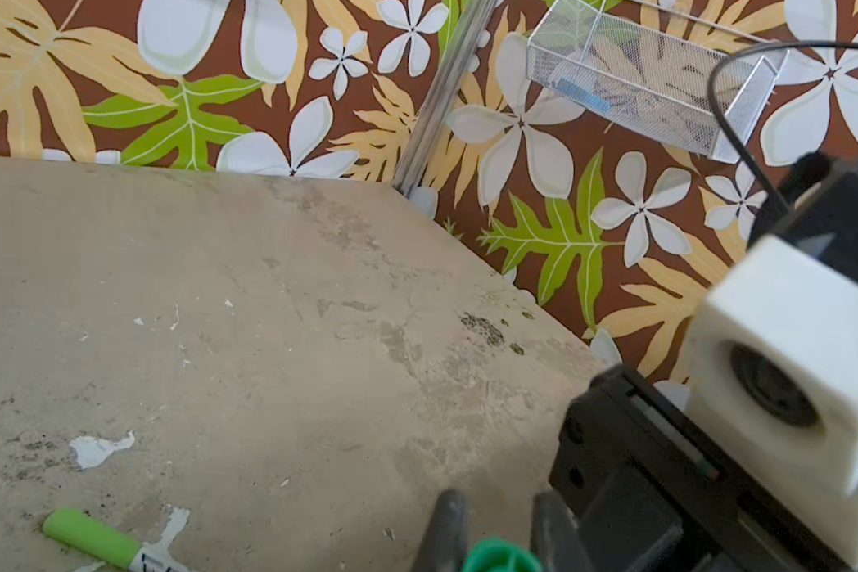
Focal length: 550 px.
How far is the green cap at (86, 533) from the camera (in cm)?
24.3
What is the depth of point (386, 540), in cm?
33.5
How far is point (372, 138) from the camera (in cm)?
87.9
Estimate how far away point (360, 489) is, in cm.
35.7
